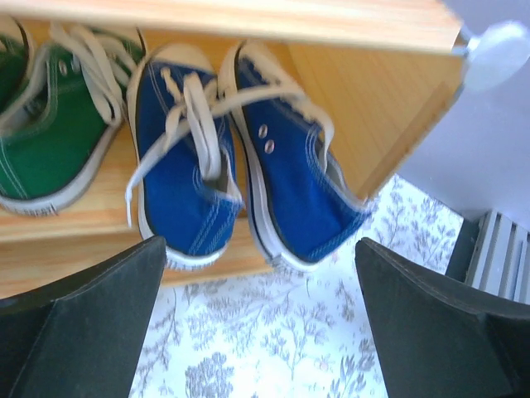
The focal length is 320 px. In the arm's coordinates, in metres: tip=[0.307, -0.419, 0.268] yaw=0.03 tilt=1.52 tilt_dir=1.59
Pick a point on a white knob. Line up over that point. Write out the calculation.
White knob: pixel (498, 53)
Where the gripper would land: (205, 358)
Offset right in the image ≈ 0.114 m
Offset up in the image ≈ 0.093 m
Image right, in the arm's axes = (cos(yaw), sin(yaw)) = (cos(0.03), sin(0.03)) = (1.000, 0.030)
Image up, in the arm's axes = (-sin(yaw), cos(yaw)) = (-0.030, 1.000)
Move = offset right × image right + offset up × image up = 0.114 × (1.000, 0.030) + 0.093 × (-0.030, 1.000) = (0.111, 0.096) m
Goal = tip + move = (0.307, -0.419) + (0.111, 0.096) = (0.418, -0.323) m
Length of the move = √(0.111² + 0.096²) = 0.147 m
Already lined up (within 0.02 m)? 0.147 ≥ 0.02, so no
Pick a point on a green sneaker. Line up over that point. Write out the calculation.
Green sneaker: pixel (60, 128)
Where the gripper would land: (205, 358)
Offset right in the image ≈ -0.138 m
Offset up in the image ≈ 0.110 m
Image right, in the arm's axes = (cos(yaw), sin(yaw)) = (cos(0.03), sin(0.03)) = (1.000, 0.030)
Image up, in the arm's axes = (-sin(yaw), cos(yaw)) = (-0.030, 1.000)
Move = offset right × image right + offset up × image up = -0.138 × (1.000, 0.030) + 0.110 × (-0.030, 1.000) = (-0.141, 0.106) m
Goal = tip + move = (0.307, -0.419) + (-0.141, 0.106) = (0.166, -0.313) m
Length of the move = √((-0.141)² + 0.106²) = 0.176 m
Already lined up (within 0.02 m)? 0.176 ≥ 0.02, so no
